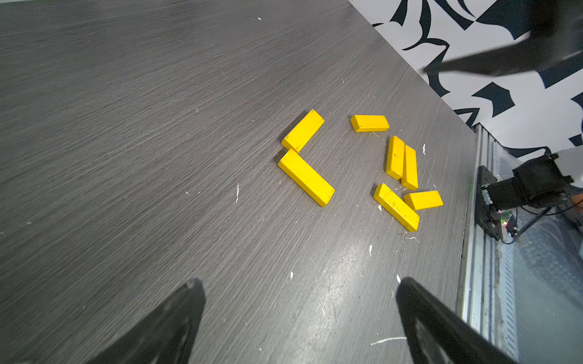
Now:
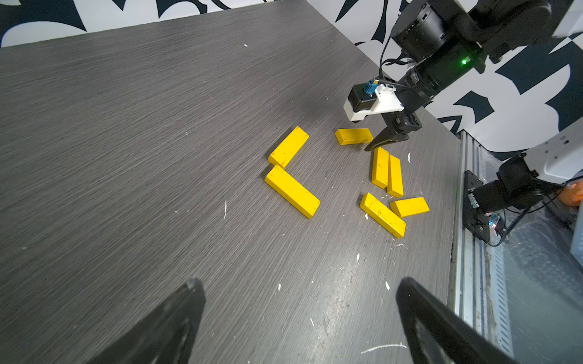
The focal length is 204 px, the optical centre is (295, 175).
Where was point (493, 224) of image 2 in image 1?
[504, 221]
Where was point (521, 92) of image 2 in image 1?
[547, 86]
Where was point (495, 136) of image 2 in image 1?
[512, 132]
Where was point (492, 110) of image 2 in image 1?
[512, 104]
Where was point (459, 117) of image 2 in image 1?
[476, 110]
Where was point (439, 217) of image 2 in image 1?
[451, 212]
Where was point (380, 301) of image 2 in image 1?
[391, 294]
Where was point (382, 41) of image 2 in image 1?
[401, 23]
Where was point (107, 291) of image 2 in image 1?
[116, 271]
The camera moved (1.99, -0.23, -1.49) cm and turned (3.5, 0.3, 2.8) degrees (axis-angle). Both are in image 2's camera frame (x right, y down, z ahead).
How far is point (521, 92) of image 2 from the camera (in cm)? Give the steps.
Match in image 1: (547, 86)
Lens distortion: small
Corrected for the turn = (547, 86) rotated by (-3.5, -0.3, -2.8) degrees = (534, 89)
Shift in x = 534 - 521 = 13 px
Pixels from centre = 534 - 295 = 239 px
Depth = (focal length · move right - pixels from centre · move ahead) / shift = (204 · 1.99 - 239 · (-1.49)) / 13 = (405.96 - (-356.11)) / 13 = 762.07 / 13 = 58.6 cm
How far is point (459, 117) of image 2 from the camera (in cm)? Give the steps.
Match in image 1: (476, 110)
Lens distortion: small
Corrected for the turn = (476, 110) rotated by (-3.5, -0.3, -2.8) degrees = (468, 115)
Shift in x = 468 - 459 = 9 px, too small to triangulate
Estimated depth ≈ 70.6 cm
